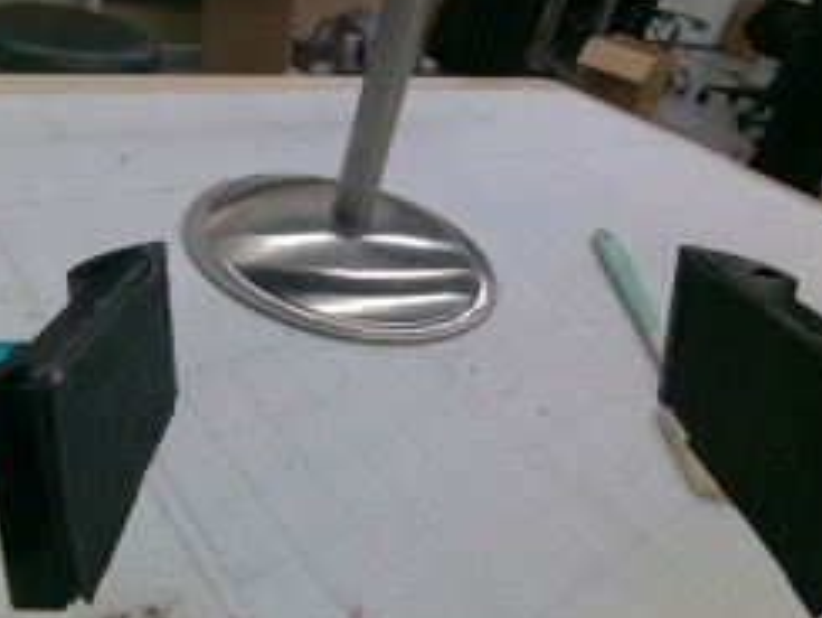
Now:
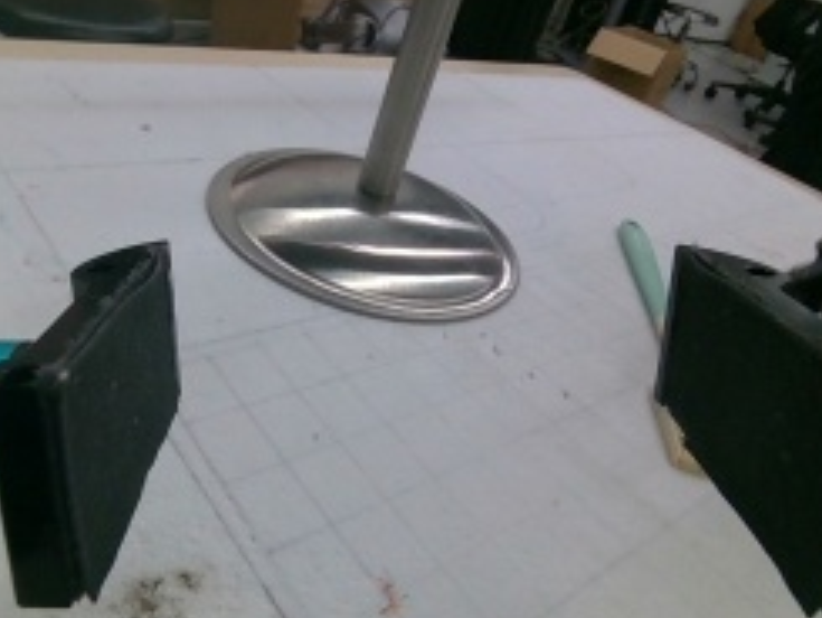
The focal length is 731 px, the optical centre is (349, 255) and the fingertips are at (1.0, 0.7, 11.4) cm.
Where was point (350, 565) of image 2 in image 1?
[319, 594]
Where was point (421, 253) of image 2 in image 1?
[396, 275]
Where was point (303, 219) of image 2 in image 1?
[278, 246]
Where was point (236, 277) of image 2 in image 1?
[210, 305]
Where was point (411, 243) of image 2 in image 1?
[386, 265]
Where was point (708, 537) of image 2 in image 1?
[684, 552]
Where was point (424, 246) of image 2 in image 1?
[399, 268]
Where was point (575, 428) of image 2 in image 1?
[551, 445]
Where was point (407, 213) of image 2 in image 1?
[383, 235]
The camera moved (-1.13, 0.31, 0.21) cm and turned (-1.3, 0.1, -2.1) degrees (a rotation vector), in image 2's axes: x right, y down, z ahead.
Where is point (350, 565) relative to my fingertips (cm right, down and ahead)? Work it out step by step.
Match in image 1: (319, 594)
Lens distortion: small
Corrected for the turn = (319, 594) rotated by (1.3, -0.1, 2.1) degrees = (306, 573)
Parallax in x = 306 − 350 = -44 px
Pixels from centre = 306 − 349 = -43 px
Depth = (focal length × move right − pixels from centre × move ahead) ÷ parallax = (731 × (-1.13) − (-43) × 0.21) ÷ (-44) = (-826.03 − (-9.03)) ÷ (-44) = -817 ÷ (-44) = 18.6 cm
Right of the camera = (x − centre x) × depth ÷ focal length = (350 − 349) × 18.6 ÷ 731 = 0.0 cm
Down from the camera = (y − centre y) × depth ÷ focal length = (565 − 255) × 18.6 ÷ 731 = 7.9 cm
Offset = (right, down, depth) − fingertips = (0.0, 7.9, 18.6) − (1.0, 0.7, 11.4) = (-1.0, 7.2, 7.2) cm
If I closed now, would that point be between the fingertips? no
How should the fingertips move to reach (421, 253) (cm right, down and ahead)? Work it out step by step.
Match in image 1: (396, 275)
Lens distortion: small
Corrected for the turn = (396, 275) rotated by (1.3, -0.1, 2.1) degrees = (394, 260)
Parallax in x = 394 − 421 = -27 px
Pixels from centre = 394 − 349 = 45 px
Depth = (focal length × move right − pixels from centre × move ahead) ÷ parallax = (731 × (-1.13) − 45 × 0.21) ÷ (-27) = (-826.03 − 9.45) ÷ (-27) = -835.48 ÷ (-27) = 30.9 cm
Right of the camera = (x − centre x) × depth ÷ focal length = (421 − 349) × 30.9 ÷ 731 = 3.0 cm
Down from the camera = (y − centre y) × depth ÷ focal length = (253 − 255) × 30.9 ÷ 731 = -0.1 cm
Offset = (right, down, depth) − fingertips = (3.0, -0.1, 30.9) − (1.0, 0.7, 11.4) = (2.0, -0.8, 19.5) cm
If I closed now, would that point be between the fingertips? no
